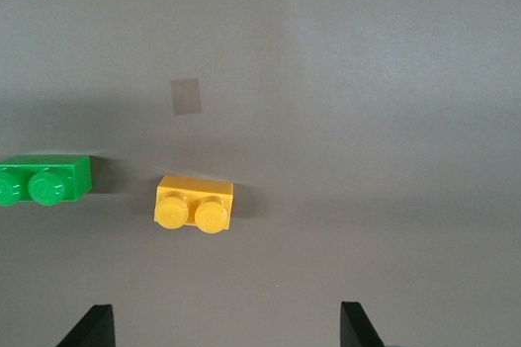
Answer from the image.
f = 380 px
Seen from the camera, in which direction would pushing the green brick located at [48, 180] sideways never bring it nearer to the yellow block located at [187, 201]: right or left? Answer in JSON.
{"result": "left"}
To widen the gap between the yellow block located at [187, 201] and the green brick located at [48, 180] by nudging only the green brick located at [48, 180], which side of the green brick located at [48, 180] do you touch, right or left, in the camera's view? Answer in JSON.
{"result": "right"}
